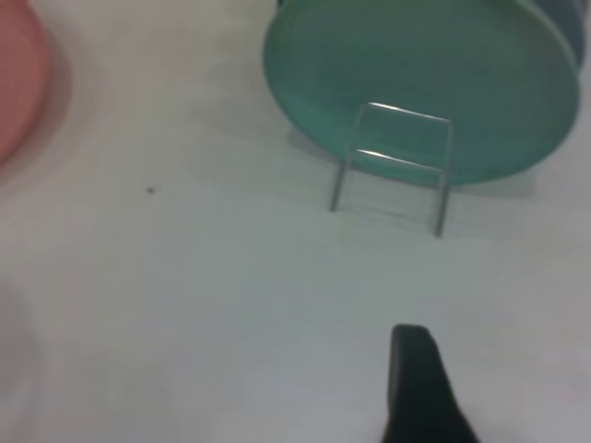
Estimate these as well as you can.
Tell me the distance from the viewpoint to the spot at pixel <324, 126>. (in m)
0.431
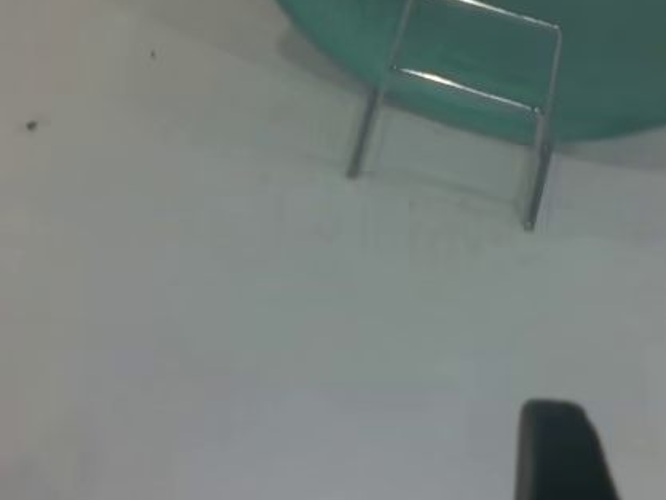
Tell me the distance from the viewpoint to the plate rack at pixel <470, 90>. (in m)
0.442
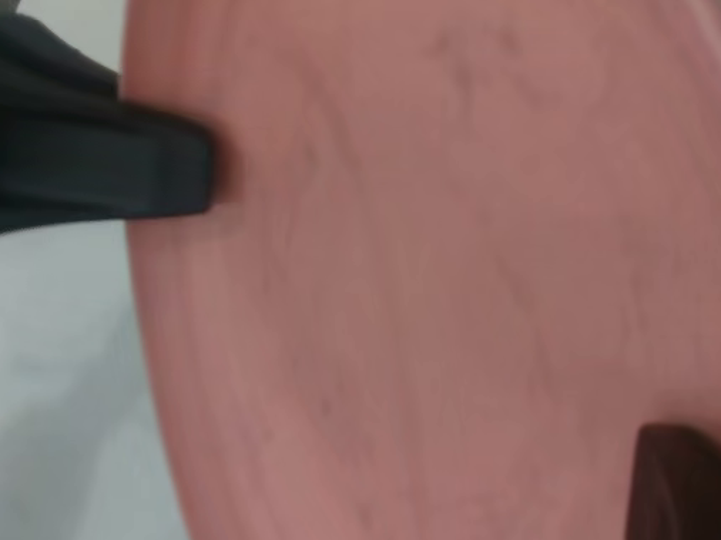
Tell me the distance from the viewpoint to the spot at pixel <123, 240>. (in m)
0.531
